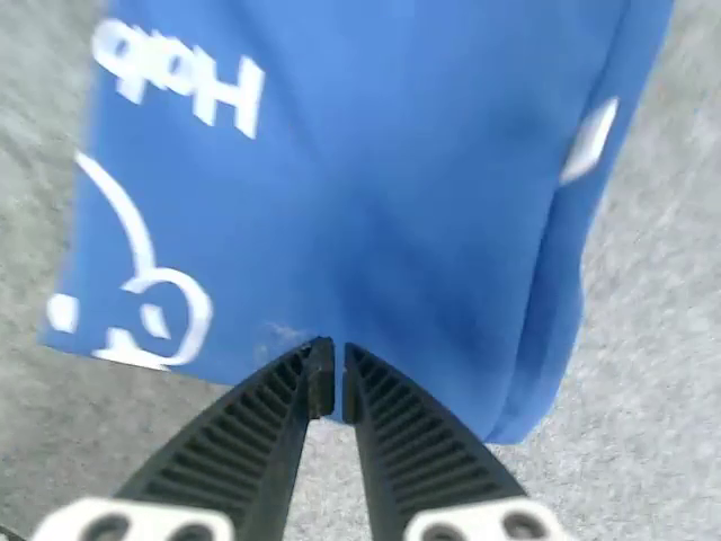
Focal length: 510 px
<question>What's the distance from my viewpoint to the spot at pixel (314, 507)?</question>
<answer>275 millimetres</answer>
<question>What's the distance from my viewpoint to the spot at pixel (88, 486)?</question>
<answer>249 millimetres</answer>
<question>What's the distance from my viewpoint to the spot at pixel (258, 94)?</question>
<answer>201 millimetres</answer>
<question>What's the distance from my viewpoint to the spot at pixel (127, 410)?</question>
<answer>242 millimetres</answer>
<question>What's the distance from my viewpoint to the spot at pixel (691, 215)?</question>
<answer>270 millimetres</answer>
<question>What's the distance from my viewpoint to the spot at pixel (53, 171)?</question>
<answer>211 millimetres</answer>
